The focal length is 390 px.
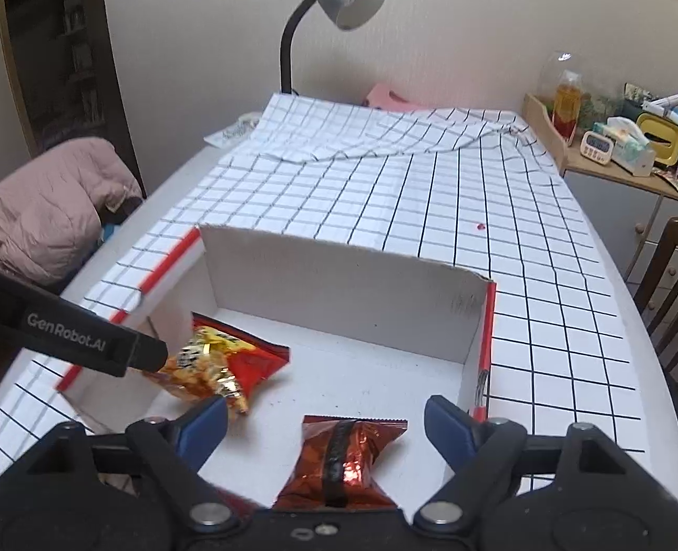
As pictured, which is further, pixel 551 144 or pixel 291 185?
pixel 551 144

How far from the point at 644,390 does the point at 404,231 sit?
1.247 feet

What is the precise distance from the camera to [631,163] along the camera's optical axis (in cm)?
70.5

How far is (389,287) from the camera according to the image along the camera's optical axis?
34.1 cm

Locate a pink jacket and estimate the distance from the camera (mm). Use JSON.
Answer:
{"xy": [52, 204], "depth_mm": 829}

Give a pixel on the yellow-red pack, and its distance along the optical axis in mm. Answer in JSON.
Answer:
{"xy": [221, 367], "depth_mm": 294}

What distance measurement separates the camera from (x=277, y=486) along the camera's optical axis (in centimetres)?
27.3

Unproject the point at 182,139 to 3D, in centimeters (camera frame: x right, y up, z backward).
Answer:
(-51.5, 46.3, -118.2)

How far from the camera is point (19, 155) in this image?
4.955 feet

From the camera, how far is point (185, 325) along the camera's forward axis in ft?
1.20

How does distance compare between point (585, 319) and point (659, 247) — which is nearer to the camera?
point (585, 319)

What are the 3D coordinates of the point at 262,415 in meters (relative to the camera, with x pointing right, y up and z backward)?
(-0.067, -0.122, -0.325)

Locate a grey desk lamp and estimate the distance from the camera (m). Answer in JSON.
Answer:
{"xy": [336, 4], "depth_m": 0.646}

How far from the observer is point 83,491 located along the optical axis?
5.1 cm

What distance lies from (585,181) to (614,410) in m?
0.60

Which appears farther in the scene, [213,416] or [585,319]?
[585,319]

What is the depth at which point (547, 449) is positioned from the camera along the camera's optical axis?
7.8cm

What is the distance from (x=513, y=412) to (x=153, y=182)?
1.38 meters

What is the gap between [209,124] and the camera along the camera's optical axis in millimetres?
1135

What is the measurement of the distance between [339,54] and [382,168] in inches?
19.57
